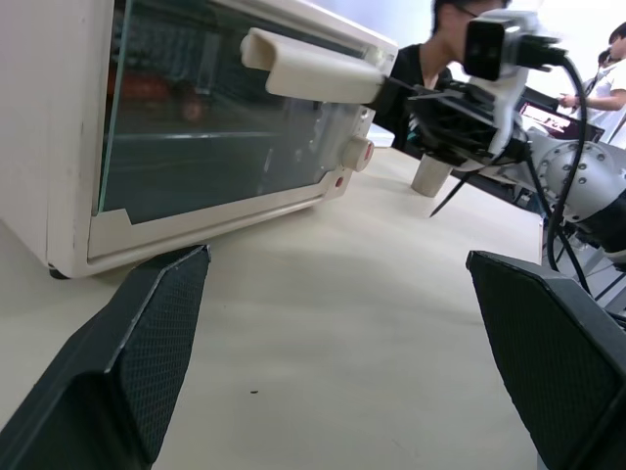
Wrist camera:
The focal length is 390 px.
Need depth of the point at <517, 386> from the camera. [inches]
3.1 inches.

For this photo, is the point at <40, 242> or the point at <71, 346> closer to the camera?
The point at <71, 346>.

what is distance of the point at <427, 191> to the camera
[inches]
24.6 inches.

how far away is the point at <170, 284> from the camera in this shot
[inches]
3.0 inches.

